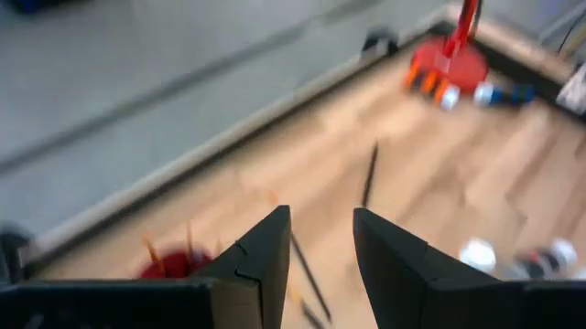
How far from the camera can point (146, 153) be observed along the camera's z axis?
1427 mm

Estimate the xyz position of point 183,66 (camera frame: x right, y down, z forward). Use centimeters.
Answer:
(-67.8, -61.3, 178.7)

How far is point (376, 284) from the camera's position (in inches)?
3.31

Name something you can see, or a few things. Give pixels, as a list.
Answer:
- red cup [174, 263]

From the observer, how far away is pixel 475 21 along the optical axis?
537 mm

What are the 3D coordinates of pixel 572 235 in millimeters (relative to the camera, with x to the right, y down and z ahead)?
(399, 98, 423)

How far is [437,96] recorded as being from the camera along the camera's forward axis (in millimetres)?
544

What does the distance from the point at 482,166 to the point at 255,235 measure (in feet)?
1.67

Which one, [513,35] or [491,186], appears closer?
[491,186]

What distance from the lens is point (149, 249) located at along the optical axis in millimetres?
336

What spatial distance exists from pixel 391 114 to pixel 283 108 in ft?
0.64

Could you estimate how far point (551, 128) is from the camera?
21.35 inches

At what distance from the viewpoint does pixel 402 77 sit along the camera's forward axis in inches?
23.14

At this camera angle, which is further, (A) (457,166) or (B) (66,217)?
(B) (66,217)

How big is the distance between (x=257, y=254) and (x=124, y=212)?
0.38m

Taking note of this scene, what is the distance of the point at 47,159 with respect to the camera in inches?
53.70

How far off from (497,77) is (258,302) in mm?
727

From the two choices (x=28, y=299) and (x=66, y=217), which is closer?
(x=28, y=299)
